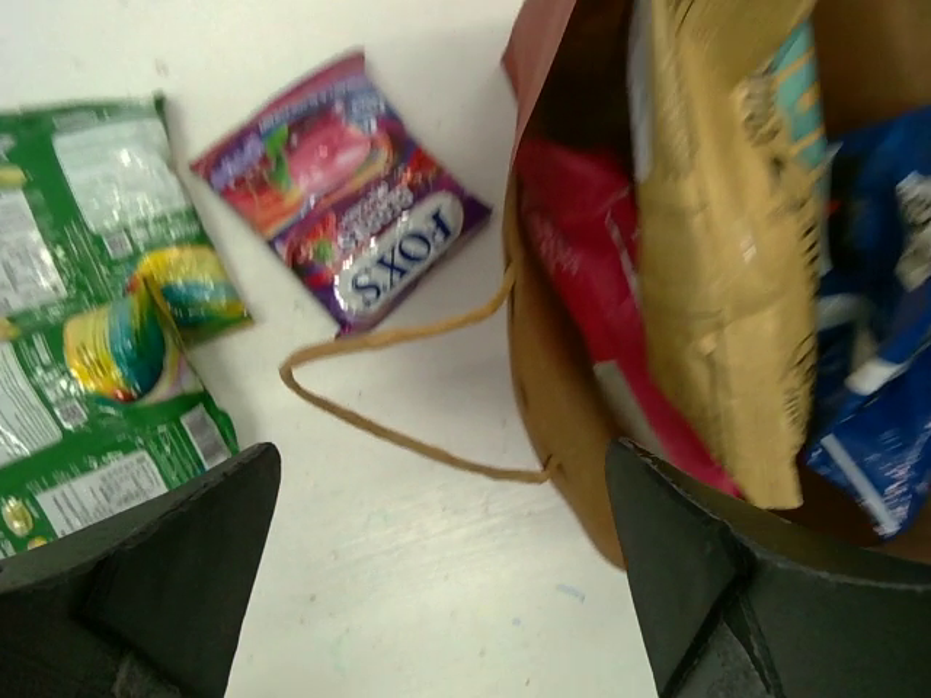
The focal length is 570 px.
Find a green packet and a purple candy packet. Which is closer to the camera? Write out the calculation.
Green packet: pixel (102, 306), depth ≈ 30.4 cm
Purple candy packet: pixel (342, 189), depth ≈ 34.6 cm
Compare the depths: 30.4 < 34.6
Answer: green packet
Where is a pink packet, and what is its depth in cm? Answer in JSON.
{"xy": [582, 262], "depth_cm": 25.1}
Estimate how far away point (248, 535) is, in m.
0.124
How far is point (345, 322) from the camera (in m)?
0.354
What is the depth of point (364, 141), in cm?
34.7
